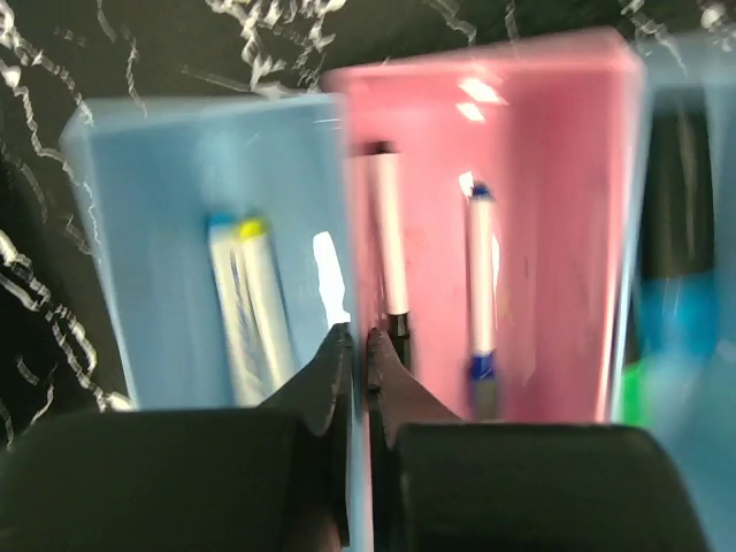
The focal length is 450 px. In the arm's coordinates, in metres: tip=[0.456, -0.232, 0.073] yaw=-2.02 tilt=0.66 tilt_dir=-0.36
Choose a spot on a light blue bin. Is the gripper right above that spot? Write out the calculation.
Light blue bin: at (698, 436)
Where the gripper would land: (370, 311)
Offset right in the image ≈ 0.034 m
Offset up in the image ≈ 0.032 m (as if seen from straight overhead; perspective puts the point's pixel below the landing spot)
Image right, in the arm's axes = (cos(yaw), sin(yaw)) = (cos(-2.02), sin(-2.02)) = (-0.434, -0.901)
Image up, in the arm's axes = (-sin(yaw), cos(yaw)) = (0.901, -0.434)
Move = offset right × image right + offset up × image up = 0.034 × (-0.434, -0.901) + 0.032 × (0.901, -0.434) = (0.014, -0.045) m
Target = tip + move = (0.456, -0.232) + (0.014, -0.045) = (0.470, -0.277) m
Length of the move = √(0.014² + (-0.045)²) = 0.047 m
Lined up (within 0.02 m)? 0.047 ≥ 0.02, so no
